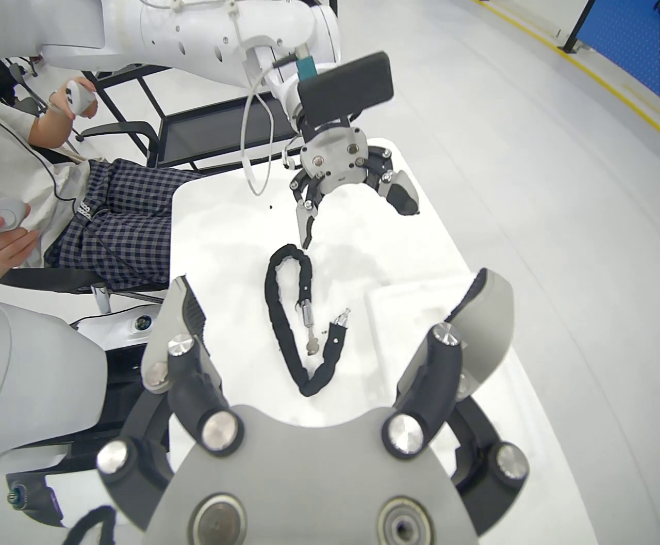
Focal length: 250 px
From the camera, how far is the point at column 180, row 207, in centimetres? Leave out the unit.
59.8
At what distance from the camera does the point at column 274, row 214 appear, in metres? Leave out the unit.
0.573
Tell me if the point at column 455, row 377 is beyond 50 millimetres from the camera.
yes
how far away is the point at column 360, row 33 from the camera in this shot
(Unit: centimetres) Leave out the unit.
208.8
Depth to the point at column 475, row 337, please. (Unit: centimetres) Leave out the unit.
8.1
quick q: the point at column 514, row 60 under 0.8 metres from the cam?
no
